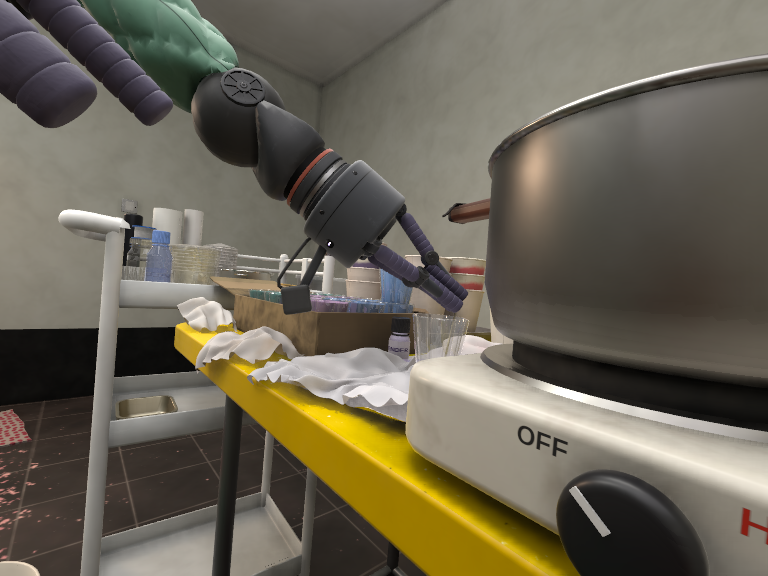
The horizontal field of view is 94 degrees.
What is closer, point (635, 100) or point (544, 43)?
point (635, 100)

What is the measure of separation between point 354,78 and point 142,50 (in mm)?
2980

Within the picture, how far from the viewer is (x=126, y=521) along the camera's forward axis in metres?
1.197

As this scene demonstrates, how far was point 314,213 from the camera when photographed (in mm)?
287

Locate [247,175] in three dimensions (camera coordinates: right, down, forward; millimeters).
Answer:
(-1090, -899, 2843)

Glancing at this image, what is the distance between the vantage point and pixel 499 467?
130 millimetres

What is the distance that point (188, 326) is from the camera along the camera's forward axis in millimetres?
527

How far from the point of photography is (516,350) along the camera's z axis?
19.6cm

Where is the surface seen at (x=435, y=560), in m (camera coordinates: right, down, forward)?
(0.021, 0.110, 0.144)

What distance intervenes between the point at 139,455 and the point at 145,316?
3.743 ft

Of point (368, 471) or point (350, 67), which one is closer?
point (368, 471)

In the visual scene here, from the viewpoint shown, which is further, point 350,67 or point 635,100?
point 350,67

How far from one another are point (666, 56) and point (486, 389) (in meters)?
1.779

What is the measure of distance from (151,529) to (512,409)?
106.3cm

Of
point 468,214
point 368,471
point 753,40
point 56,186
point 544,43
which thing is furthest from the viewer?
point 56,186

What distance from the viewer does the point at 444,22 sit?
7.056 feet

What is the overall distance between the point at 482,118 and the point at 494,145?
7.40 inches

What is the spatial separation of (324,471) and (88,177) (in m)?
2.812

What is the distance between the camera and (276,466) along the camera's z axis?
5.317 feet

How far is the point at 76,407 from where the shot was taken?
6.837ft

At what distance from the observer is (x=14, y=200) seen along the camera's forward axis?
2013 mm

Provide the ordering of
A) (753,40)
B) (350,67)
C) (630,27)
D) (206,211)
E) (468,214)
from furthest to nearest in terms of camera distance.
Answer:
(350,67) → (206,211) → (630,27) → (753,40) → (468,214)

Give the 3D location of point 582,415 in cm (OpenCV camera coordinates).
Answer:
(6.6, 4.2, 11.8)
